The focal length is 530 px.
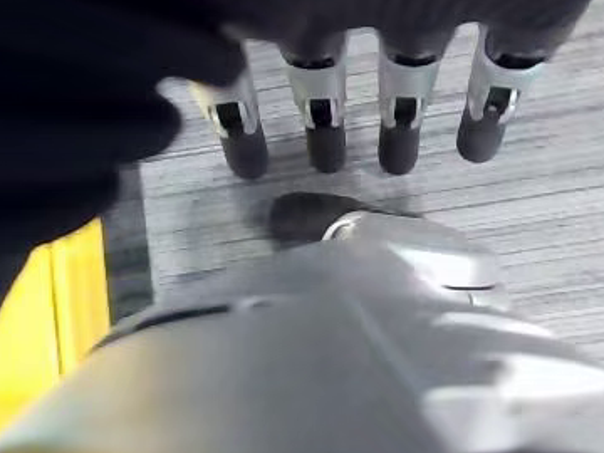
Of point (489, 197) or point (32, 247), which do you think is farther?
point (489, 197)

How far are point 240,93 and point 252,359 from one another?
3.38 inches

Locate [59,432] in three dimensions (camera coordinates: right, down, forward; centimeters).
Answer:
(-5.6, 4.8, 13.1)

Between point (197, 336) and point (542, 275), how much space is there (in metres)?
0.509

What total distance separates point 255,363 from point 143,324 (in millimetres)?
52

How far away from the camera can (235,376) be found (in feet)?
0.477

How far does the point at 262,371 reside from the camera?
14.8 cm

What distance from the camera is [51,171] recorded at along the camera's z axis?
70 millimetres

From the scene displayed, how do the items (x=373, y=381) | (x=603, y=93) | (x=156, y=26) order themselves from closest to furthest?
(x=156, y=26)
(x=373, y=381)
(x=603, y=93)

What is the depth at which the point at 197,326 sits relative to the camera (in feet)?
0.552

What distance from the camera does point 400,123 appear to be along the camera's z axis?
21.2 cm

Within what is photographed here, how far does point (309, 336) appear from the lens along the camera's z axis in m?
0.168

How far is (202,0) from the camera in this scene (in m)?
0.064

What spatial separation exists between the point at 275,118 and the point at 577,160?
338 mm

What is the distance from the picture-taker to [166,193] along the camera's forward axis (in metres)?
0.586

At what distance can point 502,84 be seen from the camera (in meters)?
0.166

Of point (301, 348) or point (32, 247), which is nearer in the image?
point (32, 247)

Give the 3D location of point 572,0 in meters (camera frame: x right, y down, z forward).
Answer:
(0.050, -0.042, 0.093)

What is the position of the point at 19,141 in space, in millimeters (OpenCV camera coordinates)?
(-32, -10, 63)

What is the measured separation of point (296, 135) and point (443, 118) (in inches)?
6.65

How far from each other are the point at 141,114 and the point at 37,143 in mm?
17

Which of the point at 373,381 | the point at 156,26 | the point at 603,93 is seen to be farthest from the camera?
the point at 603,93

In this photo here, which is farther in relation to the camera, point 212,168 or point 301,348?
point 212,168
